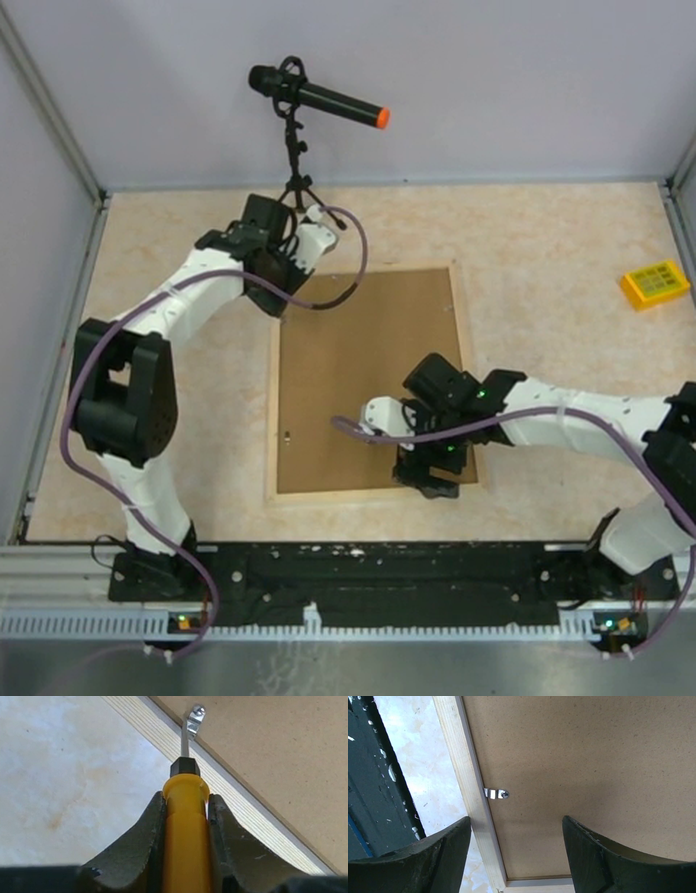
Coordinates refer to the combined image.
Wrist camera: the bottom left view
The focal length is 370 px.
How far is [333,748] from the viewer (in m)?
0.194

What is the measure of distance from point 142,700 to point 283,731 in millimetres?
79

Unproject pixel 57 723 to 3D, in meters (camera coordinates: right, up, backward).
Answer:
(-0.074, 0.045, -0.235)

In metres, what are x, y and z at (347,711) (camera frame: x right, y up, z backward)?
(0.090, 0.043, -0.183)

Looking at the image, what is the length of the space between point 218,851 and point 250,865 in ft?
0.038

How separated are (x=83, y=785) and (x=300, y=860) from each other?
0.150m

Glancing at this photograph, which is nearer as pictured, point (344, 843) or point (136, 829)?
point (136, 829)

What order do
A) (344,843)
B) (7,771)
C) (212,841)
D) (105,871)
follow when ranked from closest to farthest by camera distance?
(105,871), (212,841), (344,843), (7,771)

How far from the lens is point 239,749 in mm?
209

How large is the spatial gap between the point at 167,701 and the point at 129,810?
0.086 metres

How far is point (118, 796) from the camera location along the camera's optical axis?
25.2 centimetres

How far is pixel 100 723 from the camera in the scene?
0.228 metres

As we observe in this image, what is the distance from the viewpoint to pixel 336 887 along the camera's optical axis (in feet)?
0.115

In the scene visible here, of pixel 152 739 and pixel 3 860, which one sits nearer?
pixel 152 739

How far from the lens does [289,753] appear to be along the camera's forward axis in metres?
0.203

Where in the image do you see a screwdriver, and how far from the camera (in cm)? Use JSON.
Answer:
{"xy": [185, 875], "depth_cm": 10.0}

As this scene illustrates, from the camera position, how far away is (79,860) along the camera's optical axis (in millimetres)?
288

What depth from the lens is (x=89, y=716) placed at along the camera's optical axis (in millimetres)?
228
